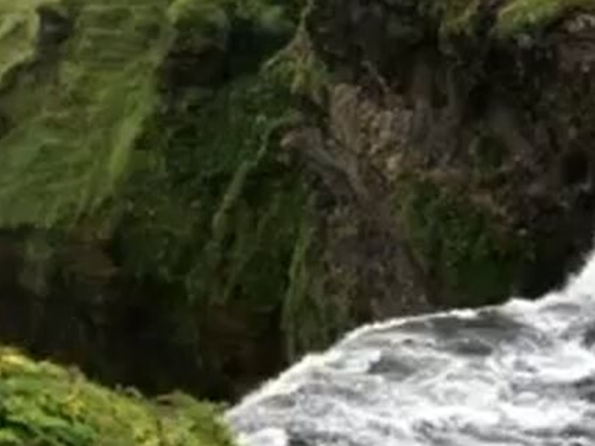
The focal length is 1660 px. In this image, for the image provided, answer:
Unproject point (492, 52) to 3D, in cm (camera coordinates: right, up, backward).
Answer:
(672, 589, -5707)

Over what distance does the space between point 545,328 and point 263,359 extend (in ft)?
144

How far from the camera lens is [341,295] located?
6900cm

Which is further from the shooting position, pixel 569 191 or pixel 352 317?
pixel 352 317

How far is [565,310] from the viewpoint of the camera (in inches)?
1488

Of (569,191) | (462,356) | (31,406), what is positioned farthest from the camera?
(569,191)

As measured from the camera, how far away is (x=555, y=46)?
5455cm

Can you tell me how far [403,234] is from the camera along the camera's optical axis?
63483 millimetres

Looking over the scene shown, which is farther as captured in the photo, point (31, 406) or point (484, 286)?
point (484, 286)

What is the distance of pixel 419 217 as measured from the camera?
62460 millimetres

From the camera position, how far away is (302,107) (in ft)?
245

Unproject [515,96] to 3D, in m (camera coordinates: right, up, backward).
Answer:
(7.49, 4.36, -57.03)

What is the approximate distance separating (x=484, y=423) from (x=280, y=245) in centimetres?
4812

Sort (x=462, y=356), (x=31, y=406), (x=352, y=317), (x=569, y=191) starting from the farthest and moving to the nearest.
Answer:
(x=352, y=317) → (x=569, y=191) → (x=462, y=356) → (x=31, y=406)

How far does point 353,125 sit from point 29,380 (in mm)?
43150

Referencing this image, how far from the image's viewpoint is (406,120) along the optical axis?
211 ft

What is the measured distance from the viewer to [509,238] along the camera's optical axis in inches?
2279

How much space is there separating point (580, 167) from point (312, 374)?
71.4ft

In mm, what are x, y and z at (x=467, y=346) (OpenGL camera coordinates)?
(3689, -2680, -35822)

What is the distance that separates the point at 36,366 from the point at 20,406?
9.94ft

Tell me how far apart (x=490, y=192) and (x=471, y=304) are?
4074 millimetres

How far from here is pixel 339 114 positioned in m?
69.1

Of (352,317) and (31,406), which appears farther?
(352,317)
